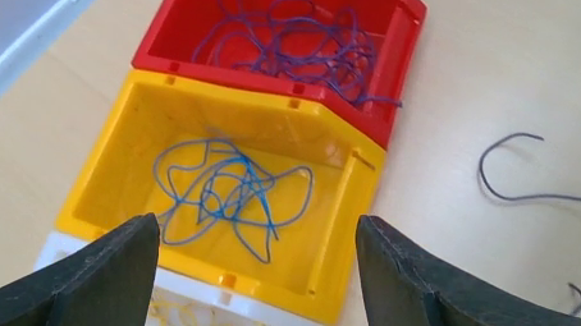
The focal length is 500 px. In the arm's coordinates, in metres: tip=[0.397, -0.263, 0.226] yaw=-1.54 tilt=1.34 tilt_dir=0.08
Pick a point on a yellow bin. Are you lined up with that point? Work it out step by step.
Yellow bin: at (161, 111)
Where the gripper would land if it went straight down: (326, 312)
Offset right in the image ≈ -0.114 m
Offset up in the image ≈ 0.148 m
Image right, in the arm's axes = (cos(yaw), sin(yaw)) = (cos(-1.54), sin(-1.54)) = (0.031, -1.000)
Image up, in the arm's axes = (-sin(yaw), cos(yaw)) = (1.000, 0.031)
Move = offset right × image right + offset up × image up = -0.114 × (0.031, -1.000) + 0.148 × (1.000, 0.031) = (0.144, 0.119) m
New position = tip + move = (0.397, -0.263) + (0.144, 0.119) = (0.541, -0.144) m
Distance to move = √(0.144² + 0.119²) = 0.187 m
Lined up (within 0.02 m)? 0.187 ≥ 0.02, so no
